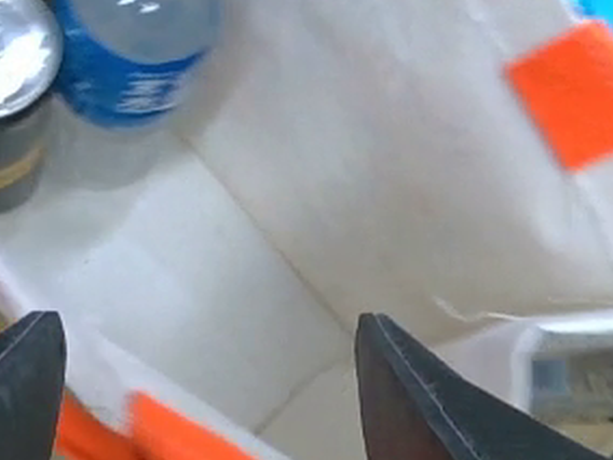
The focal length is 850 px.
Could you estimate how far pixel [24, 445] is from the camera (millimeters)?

Looks like 120 mm.

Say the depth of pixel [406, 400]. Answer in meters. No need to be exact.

I'd estimate 0.11 m.

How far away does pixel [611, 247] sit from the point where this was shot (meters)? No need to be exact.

I'd say 0.27 m.

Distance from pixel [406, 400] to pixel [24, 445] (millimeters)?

My estimate is 56 mm.

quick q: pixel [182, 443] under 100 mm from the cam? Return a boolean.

False

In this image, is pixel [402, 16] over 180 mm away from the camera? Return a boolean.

True

